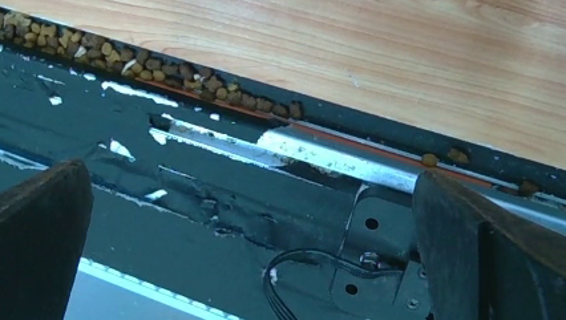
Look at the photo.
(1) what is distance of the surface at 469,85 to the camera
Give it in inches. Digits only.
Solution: 9.2
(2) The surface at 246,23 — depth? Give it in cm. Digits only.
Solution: 25.0
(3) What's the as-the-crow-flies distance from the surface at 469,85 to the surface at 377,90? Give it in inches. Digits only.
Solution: 1.5
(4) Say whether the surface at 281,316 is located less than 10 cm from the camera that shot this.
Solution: No
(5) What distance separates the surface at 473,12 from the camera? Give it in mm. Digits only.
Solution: 221
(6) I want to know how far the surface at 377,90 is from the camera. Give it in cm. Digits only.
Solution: 24.7
